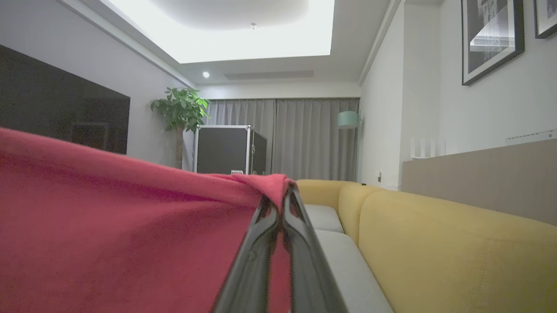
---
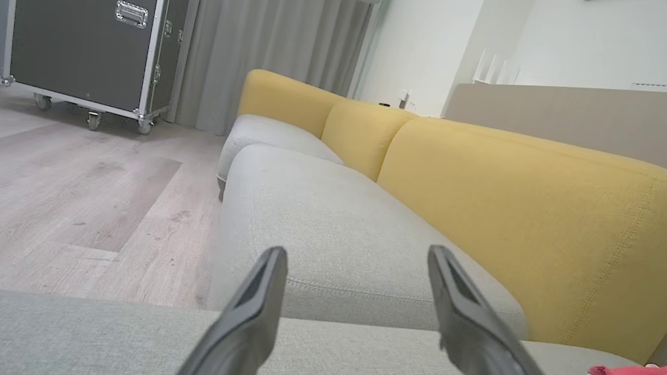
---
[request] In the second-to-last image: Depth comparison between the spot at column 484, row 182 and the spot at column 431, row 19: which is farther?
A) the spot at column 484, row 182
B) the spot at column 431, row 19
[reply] B)
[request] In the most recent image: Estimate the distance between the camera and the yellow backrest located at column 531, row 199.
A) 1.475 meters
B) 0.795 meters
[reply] B)
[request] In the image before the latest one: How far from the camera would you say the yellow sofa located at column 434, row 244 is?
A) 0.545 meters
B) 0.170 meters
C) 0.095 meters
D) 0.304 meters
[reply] A)
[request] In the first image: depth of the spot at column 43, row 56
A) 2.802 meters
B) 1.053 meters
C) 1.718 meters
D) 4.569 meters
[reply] C)
